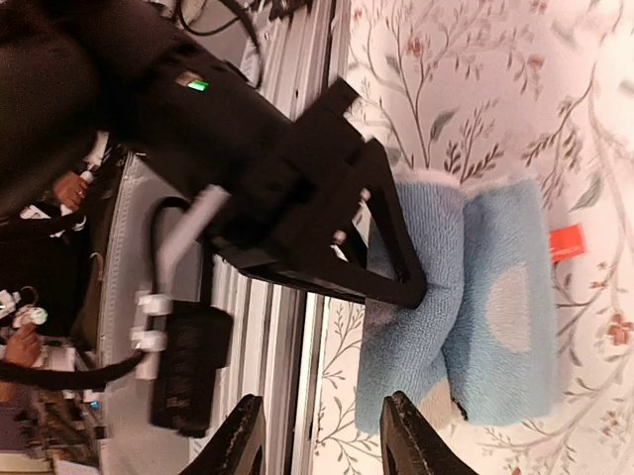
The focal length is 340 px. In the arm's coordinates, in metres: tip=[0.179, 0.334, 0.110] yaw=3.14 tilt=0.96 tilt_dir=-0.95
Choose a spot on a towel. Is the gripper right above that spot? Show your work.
Towel: at (498, 350)
Where the gripper would land: (421, 374)
Offset right in the picture ≈ 0.035 m
Offset up in the picture ≈ 0.007 m
Picture right, in the arm's axes = (cos(yaw), sin(yaw)) = (cos(3.14), sin(3.14)) = (-1.000, 0.002)
Picture up, in the arm's axes = (-sin(yaw), cos(yaw)) = (-0.002, -1.000)
Move = offset right × picture right + offset up × picture up = 0.035 × (-1.000, 0.002) + 0.007 × (-0.002, -1.000) = (-0.035, -0.007) m
Target = tip + move = (0.179, 0.334) + (-0.035, -0.007) = (0.144, 0.327) m
Distance to move = √((-0.035)² + (-0.007)²) = 0.036 m
Lined up (within 0.02 m)? 0.036 ≥ 0.02, so no
